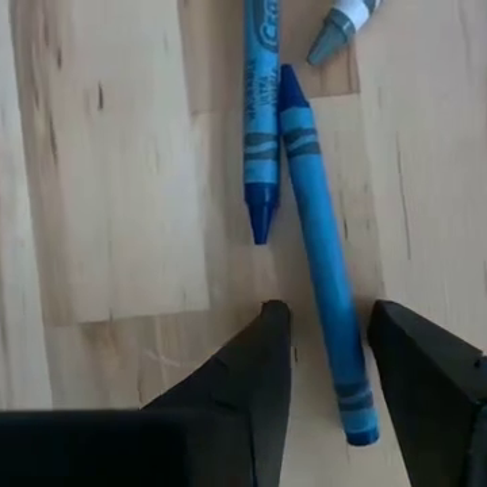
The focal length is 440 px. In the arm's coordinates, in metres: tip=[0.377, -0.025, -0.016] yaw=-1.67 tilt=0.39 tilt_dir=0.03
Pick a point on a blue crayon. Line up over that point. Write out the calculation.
Blue crayon: pixel (322, 264)
Going straight down, the gripper lands at: (342, 317)
Error right in the image ~ -0.004 m
Error up in the image ~ 0.014 m
Image right, in the arm's axes = (cos(yaw), sin(yaw)) = (cos(-1.67), sin(-1.67)) = (-0.099, -0.995)
Image up, in the arm's axes = (-sin(yaw), cos(yaw)) = (0.995, -0.099)
Move = error right * image right + error up * image up = -0.004 * (-0.099, -0.995) + 0.014 * (0.995, -0.099) = (0.014, 0.003) m
Target = tip + move = (0.377, -0.025) + (0.014, 0.003) = (0.391, -0.022) m
Length of the move = sqrt(0.014**2 + 0.003**2) = 0.014 m
Lined up already (within 0.02 m)? 0.014 < 0.02, so yes
